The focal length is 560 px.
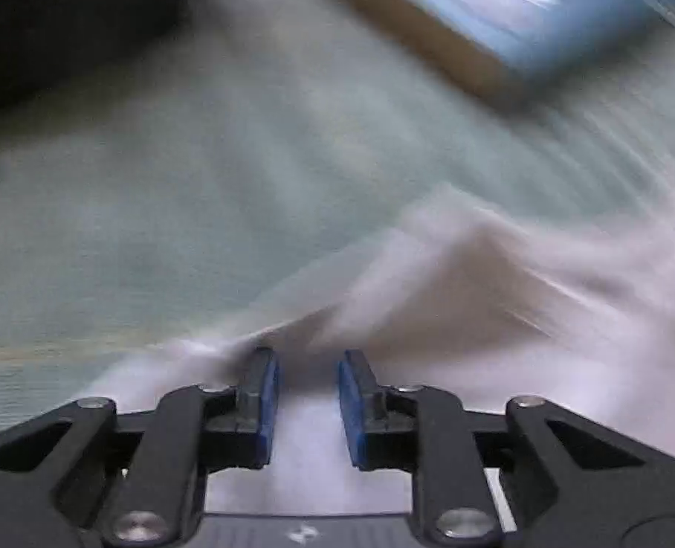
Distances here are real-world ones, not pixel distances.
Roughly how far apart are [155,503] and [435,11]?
247 millimetres

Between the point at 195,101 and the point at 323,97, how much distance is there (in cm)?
5.3

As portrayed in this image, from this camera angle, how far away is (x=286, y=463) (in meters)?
0.134

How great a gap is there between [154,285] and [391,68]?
0.149 m

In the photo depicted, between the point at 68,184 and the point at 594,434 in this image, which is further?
the point at 68,184

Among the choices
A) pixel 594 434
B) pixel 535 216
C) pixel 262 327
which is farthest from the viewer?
pixel 535 216

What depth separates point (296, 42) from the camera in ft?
0.787

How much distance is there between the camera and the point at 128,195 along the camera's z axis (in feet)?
0.594

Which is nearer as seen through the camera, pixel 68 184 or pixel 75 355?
pixel 75 355

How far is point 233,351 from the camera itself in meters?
0.151

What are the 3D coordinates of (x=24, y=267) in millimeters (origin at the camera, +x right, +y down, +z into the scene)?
(-101, -1, 158)

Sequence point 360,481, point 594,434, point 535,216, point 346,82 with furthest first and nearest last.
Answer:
point 346,82, point 535,216, point 360,481, point 594,434

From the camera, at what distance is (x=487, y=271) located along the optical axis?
176 mm

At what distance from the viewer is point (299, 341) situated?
154 millimetres

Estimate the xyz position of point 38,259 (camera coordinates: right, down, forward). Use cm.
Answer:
(-9.7, -0.3, 16.1)

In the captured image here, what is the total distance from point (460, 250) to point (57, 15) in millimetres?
188

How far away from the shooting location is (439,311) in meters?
0.168

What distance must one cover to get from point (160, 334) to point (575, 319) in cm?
13.3

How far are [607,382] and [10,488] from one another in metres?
0.166

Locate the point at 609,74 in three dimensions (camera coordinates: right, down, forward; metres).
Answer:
(0.157, -0.109, 0.272)

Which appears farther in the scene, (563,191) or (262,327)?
(563,191)

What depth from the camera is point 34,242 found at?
0.164m

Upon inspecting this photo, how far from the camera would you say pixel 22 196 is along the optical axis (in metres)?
0.172
